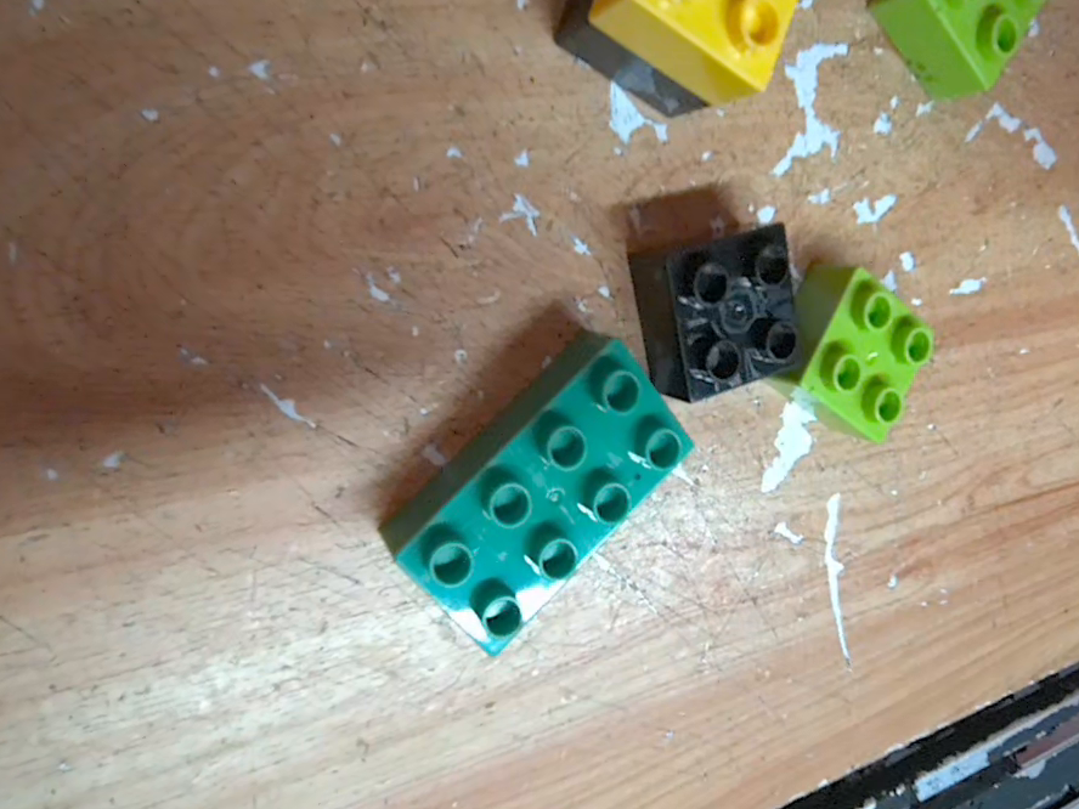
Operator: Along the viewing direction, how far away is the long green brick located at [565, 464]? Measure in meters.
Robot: 0.172 meters.
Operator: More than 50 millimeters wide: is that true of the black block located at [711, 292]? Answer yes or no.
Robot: No.
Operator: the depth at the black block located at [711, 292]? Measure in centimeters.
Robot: 18.3 centimeters.
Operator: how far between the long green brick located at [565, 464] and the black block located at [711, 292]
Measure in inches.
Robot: 1.9 inches.
